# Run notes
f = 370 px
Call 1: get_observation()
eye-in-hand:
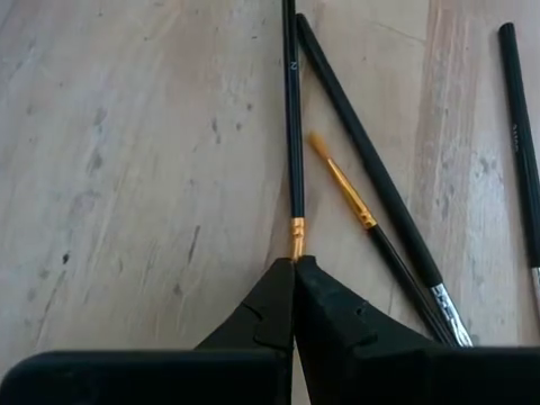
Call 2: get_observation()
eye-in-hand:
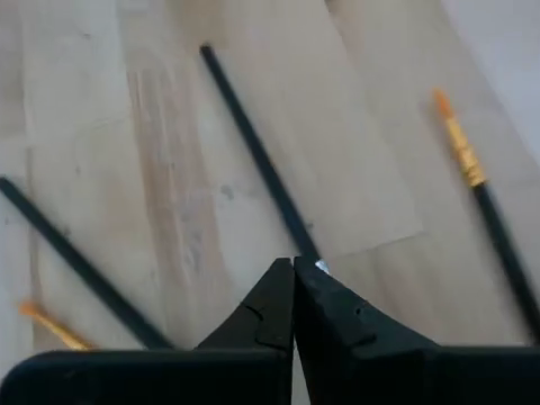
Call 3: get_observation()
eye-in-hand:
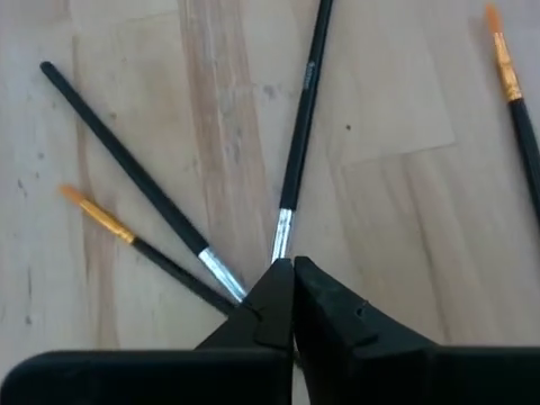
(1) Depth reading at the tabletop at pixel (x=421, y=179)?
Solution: Approx. 131 millimetres
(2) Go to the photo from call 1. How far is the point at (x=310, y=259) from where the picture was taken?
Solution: Approx. 104 millimetres
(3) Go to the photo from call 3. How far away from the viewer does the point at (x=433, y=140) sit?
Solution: Approx. 134 millimetres
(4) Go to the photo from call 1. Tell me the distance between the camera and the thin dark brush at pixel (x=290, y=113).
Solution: Approx. 119 millimetres
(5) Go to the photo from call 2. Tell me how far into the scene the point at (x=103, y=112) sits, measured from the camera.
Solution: Approx. 152 millimetres
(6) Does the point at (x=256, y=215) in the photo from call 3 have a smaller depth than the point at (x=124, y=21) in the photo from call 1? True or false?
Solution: False
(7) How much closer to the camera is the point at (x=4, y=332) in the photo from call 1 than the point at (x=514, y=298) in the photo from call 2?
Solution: 31 millimetres
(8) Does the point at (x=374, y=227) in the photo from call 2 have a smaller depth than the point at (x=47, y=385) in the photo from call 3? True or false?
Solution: False
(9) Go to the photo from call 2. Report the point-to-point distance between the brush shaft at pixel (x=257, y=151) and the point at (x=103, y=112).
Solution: Approx. 70 millimetres
